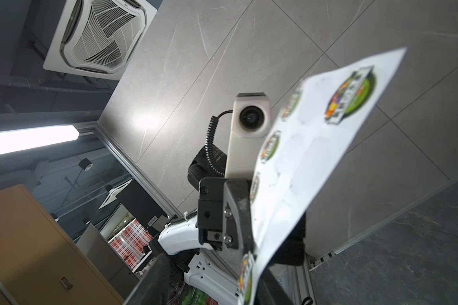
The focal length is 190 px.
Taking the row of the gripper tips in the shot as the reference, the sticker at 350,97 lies above it.
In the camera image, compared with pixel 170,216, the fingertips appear lower.
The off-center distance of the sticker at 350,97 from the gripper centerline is 4.6 cm right.
